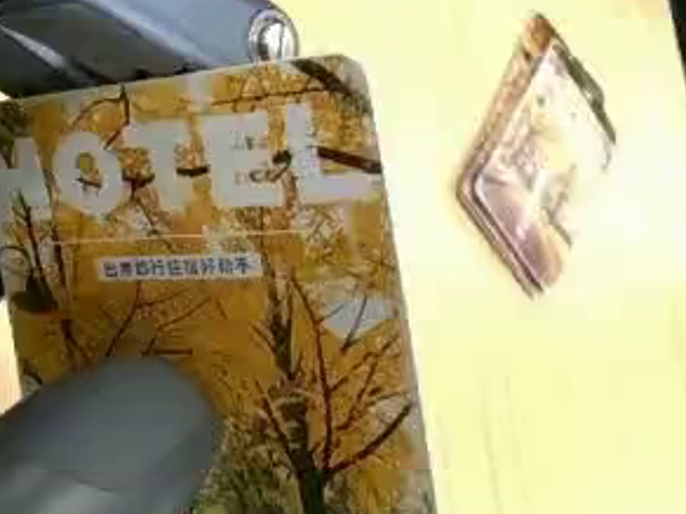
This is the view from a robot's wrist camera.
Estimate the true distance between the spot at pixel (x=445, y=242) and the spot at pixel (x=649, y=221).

0.127 metres

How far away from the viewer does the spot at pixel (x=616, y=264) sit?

0.390 metres

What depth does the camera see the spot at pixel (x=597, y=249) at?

0.383 metres

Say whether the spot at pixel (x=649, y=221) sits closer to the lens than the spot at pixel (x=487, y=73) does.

nope

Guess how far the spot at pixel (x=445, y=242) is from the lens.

0.321 metres

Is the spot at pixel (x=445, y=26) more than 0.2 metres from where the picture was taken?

yep

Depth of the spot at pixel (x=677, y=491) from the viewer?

0.389 metres

